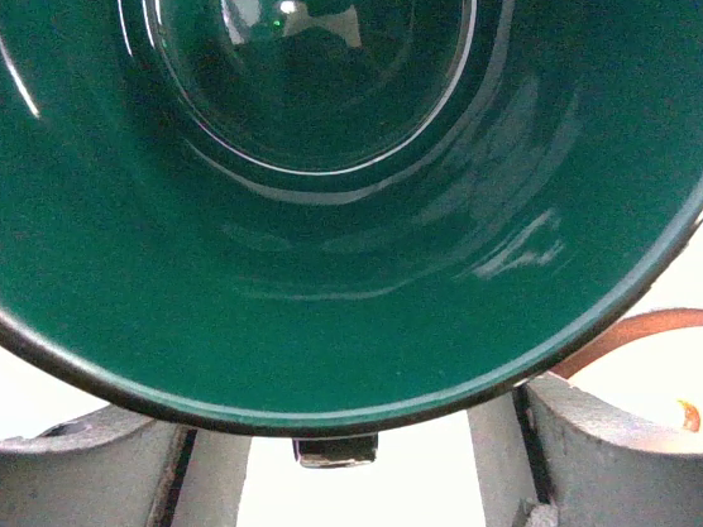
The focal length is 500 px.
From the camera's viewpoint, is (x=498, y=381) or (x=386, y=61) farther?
(x=386, y=61)

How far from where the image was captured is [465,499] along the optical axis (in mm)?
216

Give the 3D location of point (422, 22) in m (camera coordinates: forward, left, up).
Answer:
(0.124, -0.018, 0.060)

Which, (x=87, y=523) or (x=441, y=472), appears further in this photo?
(x=441, y=472)

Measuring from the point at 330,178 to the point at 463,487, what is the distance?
6.02 inches

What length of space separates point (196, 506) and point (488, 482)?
0.065m

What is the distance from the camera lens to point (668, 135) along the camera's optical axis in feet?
0.200

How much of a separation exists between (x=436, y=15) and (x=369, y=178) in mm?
43

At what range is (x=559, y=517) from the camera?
71mm

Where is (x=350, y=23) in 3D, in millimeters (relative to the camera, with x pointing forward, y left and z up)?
(124, 0, 60)

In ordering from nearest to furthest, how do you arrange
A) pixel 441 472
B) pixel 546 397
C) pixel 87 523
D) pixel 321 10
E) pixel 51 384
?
1. pixel 87 523
2. pixel 546 397
3. pixel 321 10
4. pixel 51 384
5. pixel 441 472

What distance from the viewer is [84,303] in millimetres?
70

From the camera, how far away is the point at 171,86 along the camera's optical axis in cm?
12.6

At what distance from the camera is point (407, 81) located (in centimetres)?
13.0

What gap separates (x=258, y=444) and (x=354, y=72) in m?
0.142

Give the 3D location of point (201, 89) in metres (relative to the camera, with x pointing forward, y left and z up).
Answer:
(0.129, 0.038, 0.045)

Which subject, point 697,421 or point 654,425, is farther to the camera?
point 697,421

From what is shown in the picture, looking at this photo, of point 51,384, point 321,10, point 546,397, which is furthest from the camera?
point 51,384

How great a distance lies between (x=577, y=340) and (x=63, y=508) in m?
0.063

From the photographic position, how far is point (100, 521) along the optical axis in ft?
0.199

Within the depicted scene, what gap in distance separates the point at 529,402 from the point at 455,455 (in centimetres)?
12.9

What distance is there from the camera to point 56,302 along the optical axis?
6.6cm

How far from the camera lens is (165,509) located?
77 mm
